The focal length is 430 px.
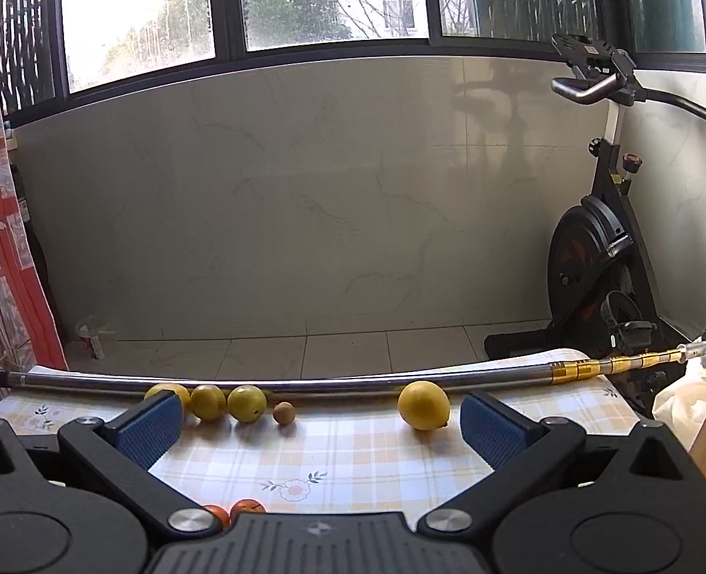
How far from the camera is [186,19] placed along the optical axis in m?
1.31

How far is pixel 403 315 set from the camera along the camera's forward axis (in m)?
1.62

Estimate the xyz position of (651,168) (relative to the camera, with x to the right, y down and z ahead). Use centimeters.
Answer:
(95.2, -37.0, 111.7)

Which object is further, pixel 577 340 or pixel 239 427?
pixel 577 340

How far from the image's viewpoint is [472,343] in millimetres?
1533

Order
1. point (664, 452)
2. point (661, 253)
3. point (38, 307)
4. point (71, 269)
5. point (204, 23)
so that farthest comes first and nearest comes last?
point (71, 269), point (204, 23), point (661, 253), point (38, 307), point (664, 452)

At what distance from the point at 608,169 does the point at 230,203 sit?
1198 mm

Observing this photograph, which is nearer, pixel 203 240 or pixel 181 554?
pixel 181 554

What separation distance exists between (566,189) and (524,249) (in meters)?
0.27

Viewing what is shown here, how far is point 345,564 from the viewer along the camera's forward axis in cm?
4.8

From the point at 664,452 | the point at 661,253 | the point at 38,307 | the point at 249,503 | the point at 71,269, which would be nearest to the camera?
the point at 664,452

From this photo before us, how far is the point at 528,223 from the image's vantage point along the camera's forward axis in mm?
1478

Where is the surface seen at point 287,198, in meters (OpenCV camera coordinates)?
(-0.217, -0.300, 1.445)

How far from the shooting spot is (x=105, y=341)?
1.62 m

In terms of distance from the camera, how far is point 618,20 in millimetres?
1237

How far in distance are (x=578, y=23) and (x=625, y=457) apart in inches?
74.27

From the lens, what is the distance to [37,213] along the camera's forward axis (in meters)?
1.44

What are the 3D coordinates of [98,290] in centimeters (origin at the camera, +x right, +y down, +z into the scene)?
(-103.4, 1.6, 157.8)

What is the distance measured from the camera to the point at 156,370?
148.1 cm

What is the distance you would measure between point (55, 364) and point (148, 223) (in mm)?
671

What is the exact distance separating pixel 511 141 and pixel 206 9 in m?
1.18

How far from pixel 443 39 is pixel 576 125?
0.55m

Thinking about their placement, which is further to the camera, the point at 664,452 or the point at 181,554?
the point at 664,452
